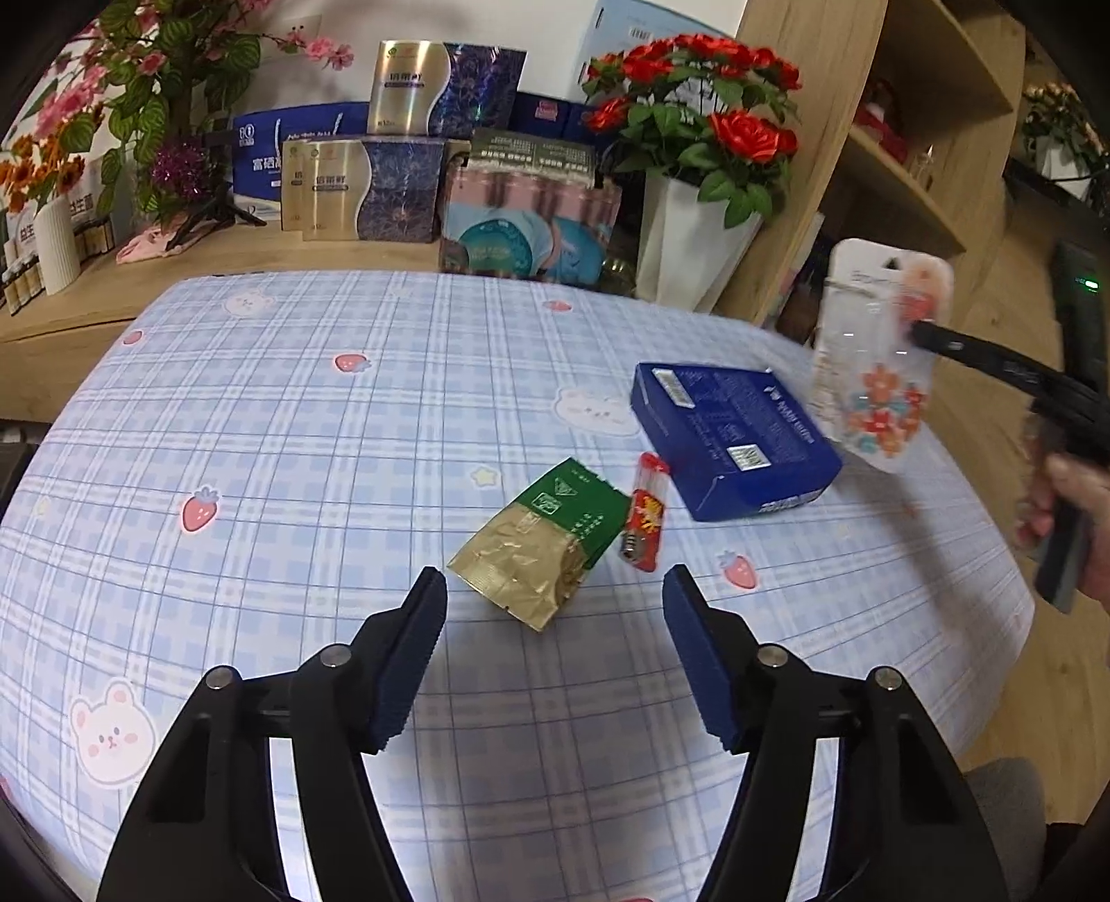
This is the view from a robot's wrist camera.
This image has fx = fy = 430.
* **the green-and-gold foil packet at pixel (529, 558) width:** 5 cm.
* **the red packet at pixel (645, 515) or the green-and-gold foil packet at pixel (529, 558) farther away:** The red packet.
